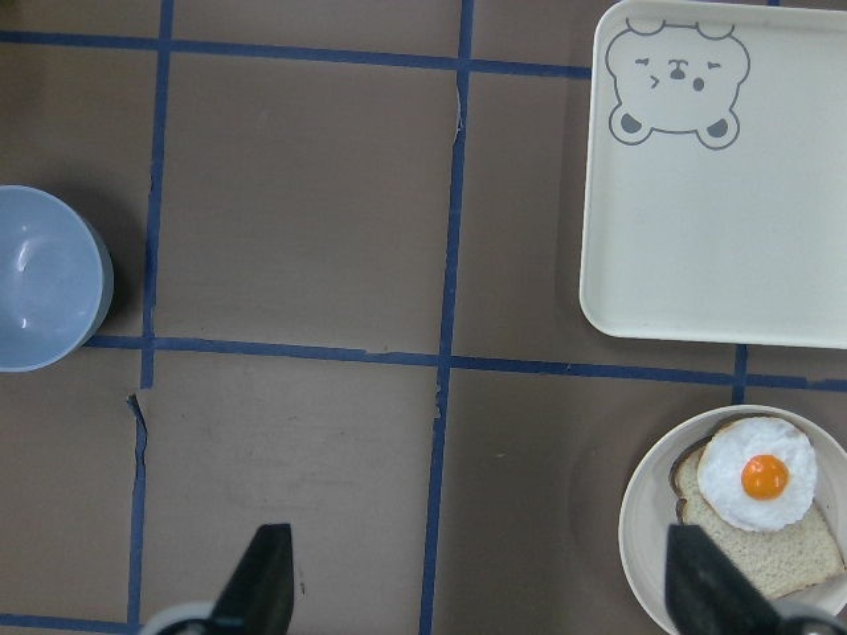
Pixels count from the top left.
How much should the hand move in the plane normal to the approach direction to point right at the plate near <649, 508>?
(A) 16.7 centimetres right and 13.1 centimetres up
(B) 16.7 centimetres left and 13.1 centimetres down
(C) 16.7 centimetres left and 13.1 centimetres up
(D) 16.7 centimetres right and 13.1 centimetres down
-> D
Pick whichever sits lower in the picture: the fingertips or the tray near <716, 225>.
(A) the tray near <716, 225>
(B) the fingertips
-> B
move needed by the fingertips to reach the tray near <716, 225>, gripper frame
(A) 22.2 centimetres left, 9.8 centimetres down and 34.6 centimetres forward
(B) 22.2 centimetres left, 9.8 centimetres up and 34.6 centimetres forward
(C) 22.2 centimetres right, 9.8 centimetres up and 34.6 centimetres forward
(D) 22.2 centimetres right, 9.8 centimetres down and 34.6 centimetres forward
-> C
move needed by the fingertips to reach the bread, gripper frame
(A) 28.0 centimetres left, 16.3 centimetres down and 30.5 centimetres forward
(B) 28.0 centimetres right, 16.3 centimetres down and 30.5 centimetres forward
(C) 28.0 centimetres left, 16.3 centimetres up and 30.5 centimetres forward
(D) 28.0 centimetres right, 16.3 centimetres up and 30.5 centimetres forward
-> B
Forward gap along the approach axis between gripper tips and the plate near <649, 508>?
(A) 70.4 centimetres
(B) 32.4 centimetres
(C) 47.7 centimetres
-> B
